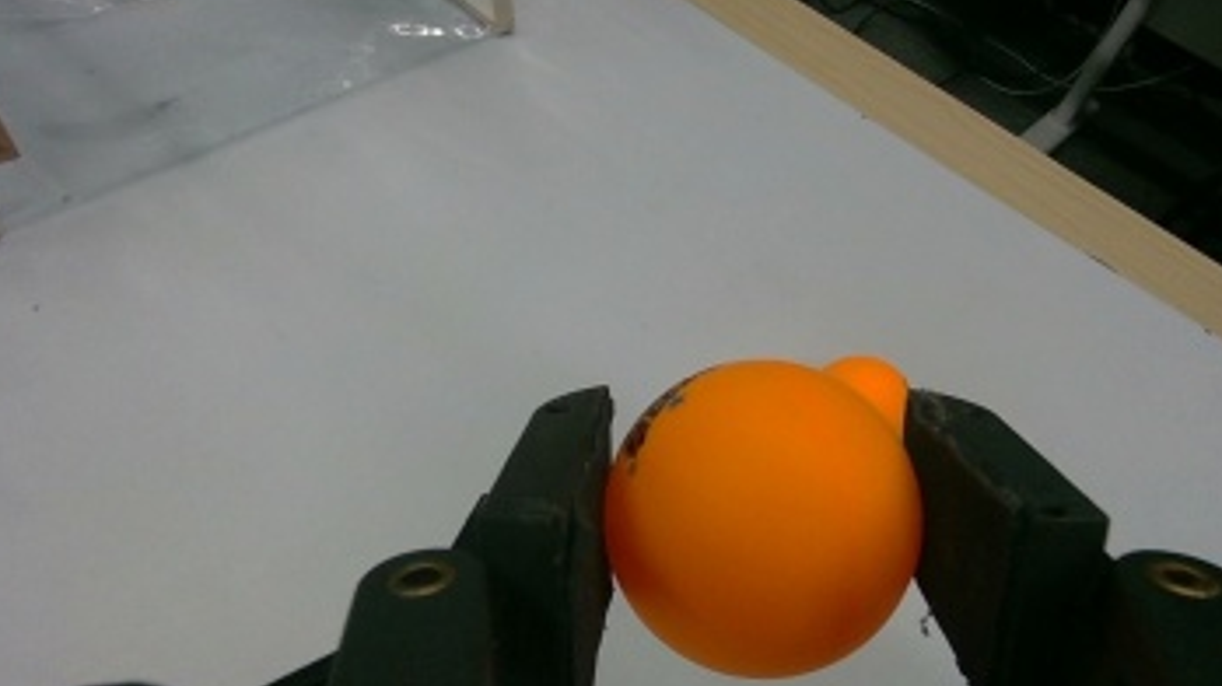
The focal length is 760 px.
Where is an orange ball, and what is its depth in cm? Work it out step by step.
Position in the image: (761, 498)
Edge pixels: (763, 362), (763, 677)
Apparent size = 677 - 362 = 315 px
Real size ≈ 3.5 cm
Depth = focal length * real size / apparent size = 760 * 3.5 / 315 = 8.4 cm
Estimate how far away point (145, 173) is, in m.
0.302
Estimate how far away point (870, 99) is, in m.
0.453
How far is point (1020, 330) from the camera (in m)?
0.339
